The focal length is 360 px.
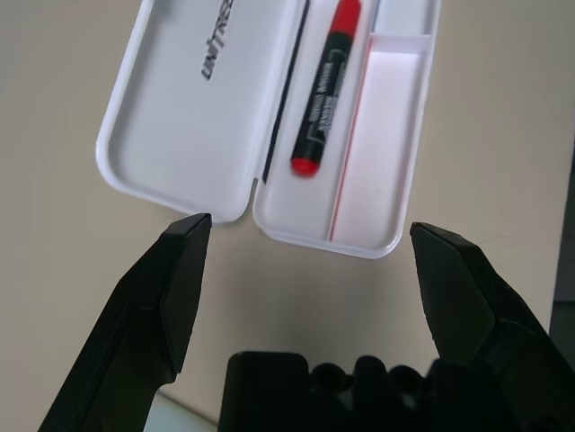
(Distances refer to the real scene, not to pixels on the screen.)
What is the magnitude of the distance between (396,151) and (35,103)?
28.3 centimetres

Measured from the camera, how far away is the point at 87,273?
24.1 cm

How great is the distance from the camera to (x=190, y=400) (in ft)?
0.68

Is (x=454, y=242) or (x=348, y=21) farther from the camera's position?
(x=348, y=21)

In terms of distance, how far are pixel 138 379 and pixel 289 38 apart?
0.23 meters

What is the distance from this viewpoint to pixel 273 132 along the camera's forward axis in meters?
0.22

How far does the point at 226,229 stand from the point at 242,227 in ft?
0.03

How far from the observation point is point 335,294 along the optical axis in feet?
0.66

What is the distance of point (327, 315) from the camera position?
201 mm

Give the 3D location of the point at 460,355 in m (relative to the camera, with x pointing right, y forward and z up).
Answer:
(0.043, 0.087, -0.034)

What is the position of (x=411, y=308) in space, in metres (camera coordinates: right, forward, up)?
(0.068, 0.191, -0.049)

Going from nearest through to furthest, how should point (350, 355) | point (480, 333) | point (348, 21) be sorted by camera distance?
point (480, 333)
point (350, 355)
point (348, 21)

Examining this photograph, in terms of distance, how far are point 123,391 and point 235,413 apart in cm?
2.9

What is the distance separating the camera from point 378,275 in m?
0.20

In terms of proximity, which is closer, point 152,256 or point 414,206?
point 152,256

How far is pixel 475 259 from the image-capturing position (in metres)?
0.09

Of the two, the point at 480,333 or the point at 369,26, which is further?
the point at 369,26

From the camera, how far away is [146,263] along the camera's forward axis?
89mm

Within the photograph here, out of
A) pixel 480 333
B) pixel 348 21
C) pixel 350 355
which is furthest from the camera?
pixel 348 21

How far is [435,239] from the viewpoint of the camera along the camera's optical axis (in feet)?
0.34

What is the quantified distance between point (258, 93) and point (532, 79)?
0.530 feet

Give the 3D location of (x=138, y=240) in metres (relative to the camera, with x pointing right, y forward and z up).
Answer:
(-0.099, 0.237, -0.015)

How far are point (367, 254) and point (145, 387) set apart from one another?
14.3 cm
